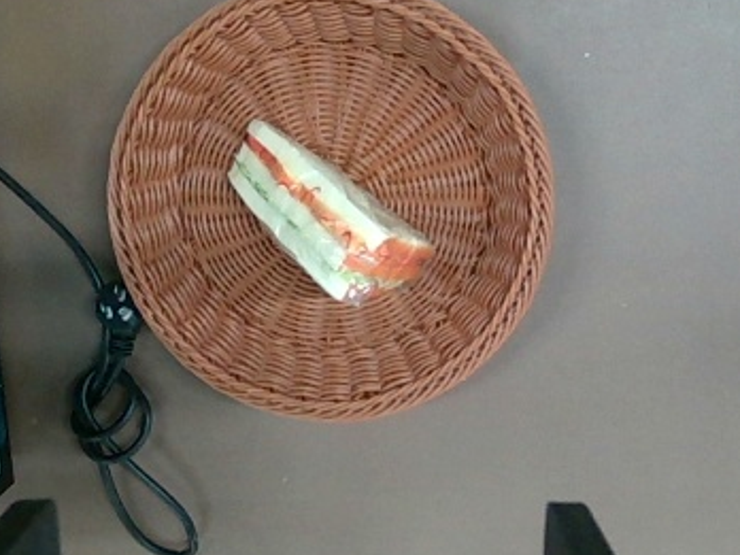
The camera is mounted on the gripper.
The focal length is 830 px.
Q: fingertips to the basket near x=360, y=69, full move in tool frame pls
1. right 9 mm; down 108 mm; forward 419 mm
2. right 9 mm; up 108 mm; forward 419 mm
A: 2. right 9 mm; up 108 mm; forward 419 mm
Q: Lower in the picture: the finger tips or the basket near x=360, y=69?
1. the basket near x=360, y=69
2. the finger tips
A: 2. the finger tips
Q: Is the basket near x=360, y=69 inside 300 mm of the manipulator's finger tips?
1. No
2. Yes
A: 1. No
